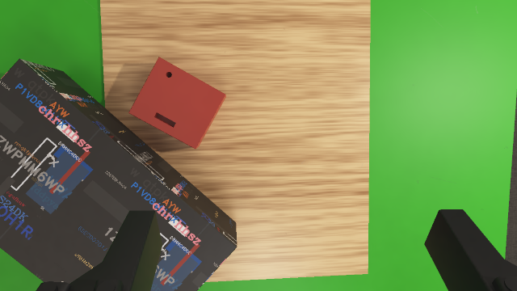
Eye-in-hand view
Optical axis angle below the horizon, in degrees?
84

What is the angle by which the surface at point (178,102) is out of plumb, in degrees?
90

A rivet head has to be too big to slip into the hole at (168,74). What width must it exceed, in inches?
0.2

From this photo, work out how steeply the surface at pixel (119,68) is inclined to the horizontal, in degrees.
0

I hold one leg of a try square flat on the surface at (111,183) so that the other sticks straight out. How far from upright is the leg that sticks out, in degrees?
0

